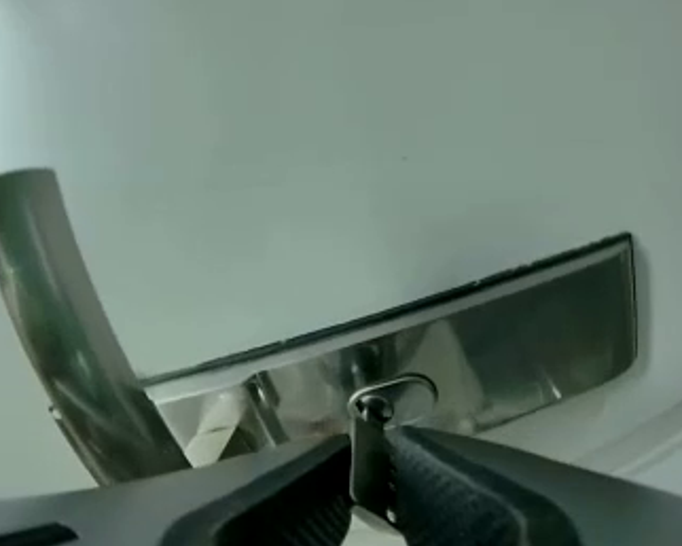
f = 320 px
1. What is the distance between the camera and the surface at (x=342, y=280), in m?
About 0.138 metres.
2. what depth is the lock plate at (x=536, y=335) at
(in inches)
About 5.3 inches.
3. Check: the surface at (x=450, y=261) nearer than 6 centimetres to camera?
Nope.
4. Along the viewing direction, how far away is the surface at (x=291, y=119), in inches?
About 4.9 inches.
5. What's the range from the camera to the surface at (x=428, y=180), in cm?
About 12.7 centimetres.
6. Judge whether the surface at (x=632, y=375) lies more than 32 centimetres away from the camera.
Nope.
